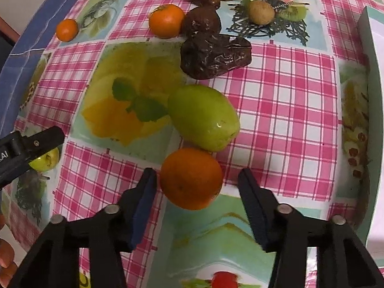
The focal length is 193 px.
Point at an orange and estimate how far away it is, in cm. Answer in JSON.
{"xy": [191, 178], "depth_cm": 10.4}
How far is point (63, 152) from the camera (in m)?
0.170
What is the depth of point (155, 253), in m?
0.121
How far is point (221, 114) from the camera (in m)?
0.112
